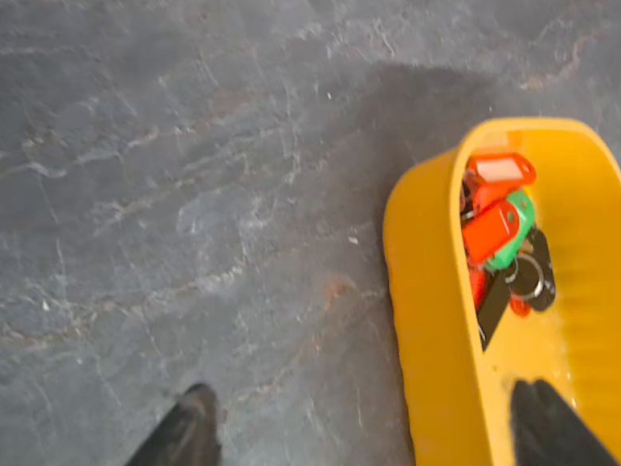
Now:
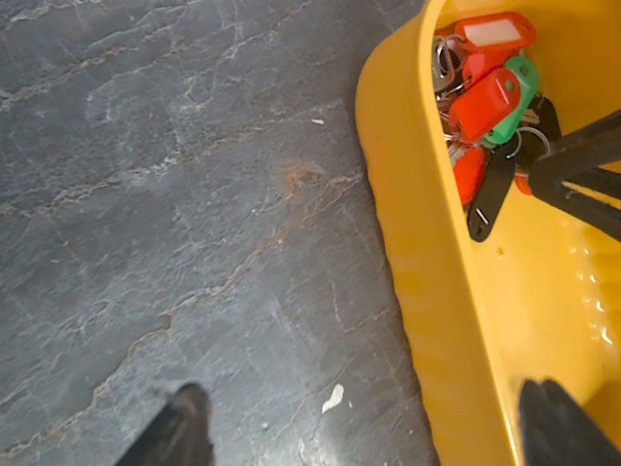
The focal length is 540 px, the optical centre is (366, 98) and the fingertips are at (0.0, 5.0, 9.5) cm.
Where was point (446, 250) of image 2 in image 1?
[459, 351]
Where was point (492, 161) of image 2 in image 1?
[492, 283]
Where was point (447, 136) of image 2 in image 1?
[464, 254]
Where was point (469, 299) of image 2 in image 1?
[477, 395]
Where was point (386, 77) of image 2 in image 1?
[414, 202]
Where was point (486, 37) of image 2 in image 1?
[494, 173]
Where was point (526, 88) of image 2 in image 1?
[524, 220]
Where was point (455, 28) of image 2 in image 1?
[470, 164]
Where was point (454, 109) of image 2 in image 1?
[465, 236]
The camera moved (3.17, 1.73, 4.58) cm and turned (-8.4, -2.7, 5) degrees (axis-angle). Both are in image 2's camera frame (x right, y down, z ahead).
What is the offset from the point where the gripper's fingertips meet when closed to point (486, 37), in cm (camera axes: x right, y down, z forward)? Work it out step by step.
In image 1: (494, 173)
Lens distortion: small, but non-square pixels can throw off triangulation
Depth ≈ 27.6 cm
Right of the camera ≈ 6.1 cm
Down from the camera ≈ -2.9 cm
Offset = (right, down, depth) - fingertips = (6.1, -2.9, 27.6) - (0.0, 5.0, 9.5) = (6.1, -7.9, 18.1) cm
Between the fingers? no
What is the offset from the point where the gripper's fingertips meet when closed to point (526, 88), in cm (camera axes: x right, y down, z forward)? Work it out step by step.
In image 1: (524, 220)
Lens distortion: small, but non-square pixels can throw off triangulation
Depth ≈ 28.8 cm
Right of the camera = (x - centre x) * depth / focal length = (526 - 366) * 28.8 / 540 = 8.5 cm
Down from the camera = (y - centre y) * depth / focal length = (88 - 98) * 28.8 / 540 = -0.5 cm
Offset = (right, down, depth) - fingertips = (8.5, -0.5, 28.8) - (0.0, 5.0, 9.5) = (8.5, -5.5, 19.3) cm
Between the fingers? no
